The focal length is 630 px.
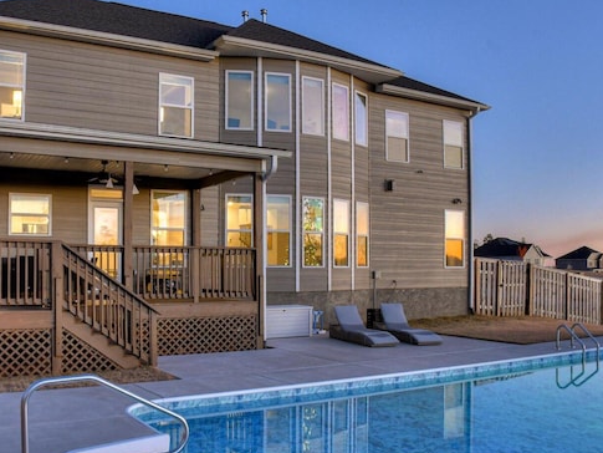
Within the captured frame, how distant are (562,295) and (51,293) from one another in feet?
56.4

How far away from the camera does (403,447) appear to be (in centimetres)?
707

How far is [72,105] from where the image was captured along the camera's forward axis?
532 inches

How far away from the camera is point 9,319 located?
9280 mm

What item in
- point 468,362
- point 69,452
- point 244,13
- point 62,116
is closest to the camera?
point 69,452

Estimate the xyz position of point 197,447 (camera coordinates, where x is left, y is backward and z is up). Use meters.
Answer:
(1.15, -6.88, -2.43)

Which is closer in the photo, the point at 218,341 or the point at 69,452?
the point at 69,452

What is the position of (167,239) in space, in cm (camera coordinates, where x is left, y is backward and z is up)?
(322, -1501, -31)

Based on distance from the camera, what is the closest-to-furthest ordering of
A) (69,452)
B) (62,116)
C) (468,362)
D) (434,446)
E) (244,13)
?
(69,452) → (434,446) → (468,362) → (62,116) → (244,13)

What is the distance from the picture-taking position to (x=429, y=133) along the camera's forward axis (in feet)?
62.5

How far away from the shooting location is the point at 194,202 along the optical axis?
14881 millimetres

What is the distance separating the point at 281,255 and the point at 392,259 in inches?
155

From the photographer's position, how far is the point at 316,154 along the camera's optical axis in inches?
623

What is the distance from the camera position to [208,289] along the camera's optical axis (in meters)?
13.0

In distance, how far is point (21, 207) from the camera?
536 inches

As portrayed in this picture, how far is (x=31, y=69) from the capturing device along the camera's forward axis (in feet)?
43.0

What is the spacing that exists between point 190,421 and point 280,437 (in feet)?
3.85

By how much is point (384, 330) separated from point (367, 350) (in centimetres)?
217

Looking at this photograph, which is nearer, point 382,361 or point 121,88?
point 382,361

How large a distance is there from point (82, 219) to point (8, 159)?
8.73 ft

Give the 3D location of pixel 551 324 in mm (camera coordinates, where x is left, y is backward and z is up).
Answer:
(-7168, -18535, -2809)

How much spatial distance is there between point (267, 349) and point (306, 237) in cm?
372
